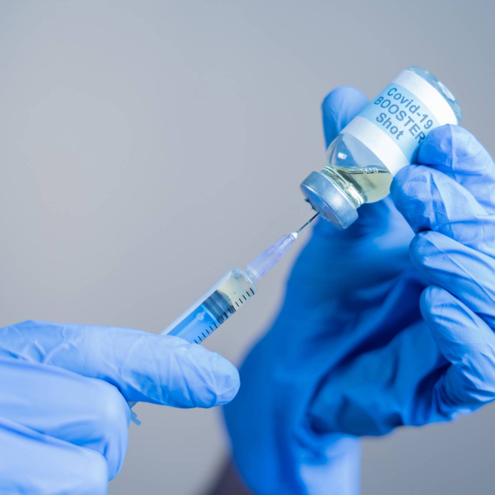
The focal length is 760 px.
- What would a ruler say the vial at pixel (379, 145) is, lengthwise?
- It comes to about 51 millimetres.
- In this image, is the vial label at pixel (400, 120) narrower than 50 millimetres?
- Yes.
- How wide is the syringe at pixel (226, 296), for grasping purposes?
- It's about 10 millimetres across.
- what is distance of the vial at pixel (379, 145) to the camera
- Close to 214 millimetres.
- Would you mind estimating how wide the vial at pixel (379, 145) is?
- Maybe 20 millimetres.
